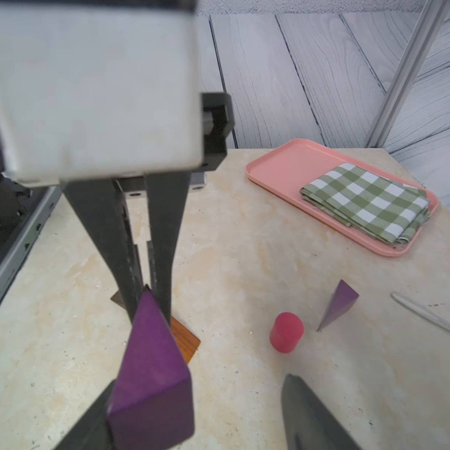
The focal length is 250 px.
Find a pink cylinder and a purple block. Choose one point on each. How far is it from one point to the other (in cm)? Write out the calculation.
Pink cylinder: pixel (287, 332), depth ≈ 25.8 cm
Purple block: pixel (345, 296), depth ≈ 28.9 cm
Difference across the image ≈ 8.1 cm
Depth difference = 28.9 - 25.8 = 3.1 cm
Straight-line distance = sqrt(difference across the image^2 + depth difference^2) = sqrt(8.1^2 + 3.1^2) = 8.7 cm
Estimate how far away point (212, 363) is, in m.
0.265
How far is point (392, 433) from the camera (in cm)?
22.8
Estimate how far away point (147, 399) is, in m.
0.077
